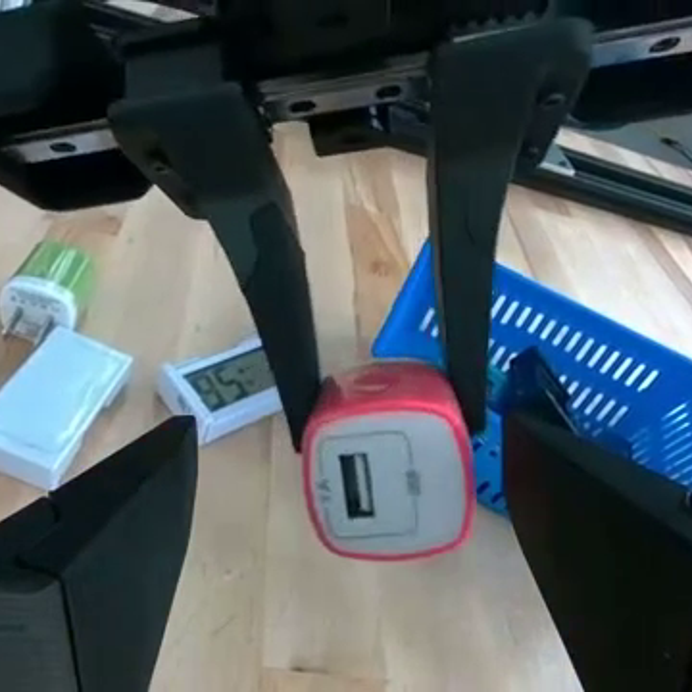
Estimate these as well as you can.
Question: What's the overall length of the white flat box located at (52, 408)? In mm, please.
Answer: About 62 millimetres, I think.

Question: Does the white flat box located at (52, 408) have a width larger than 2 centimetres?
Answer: Yes

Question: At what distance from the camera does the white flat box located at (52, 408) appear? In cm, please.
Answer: Maybe 22.8 centimetres.

